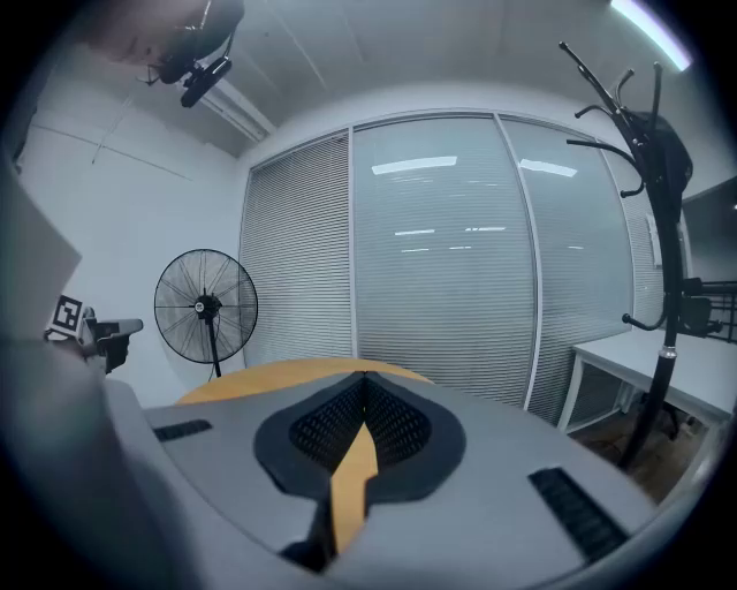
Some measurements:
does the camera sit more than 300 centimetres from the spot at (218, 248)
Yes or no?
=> No
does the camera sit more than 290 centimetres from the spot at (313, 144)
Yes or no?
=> No
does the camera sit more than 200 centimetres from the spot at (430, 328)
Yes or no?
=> No
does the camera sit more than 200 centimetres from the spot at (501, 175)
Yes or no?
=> No
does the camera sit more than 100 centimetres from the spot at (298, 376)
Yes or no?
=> No
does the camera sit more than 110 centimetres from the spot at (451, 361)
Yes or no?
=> No
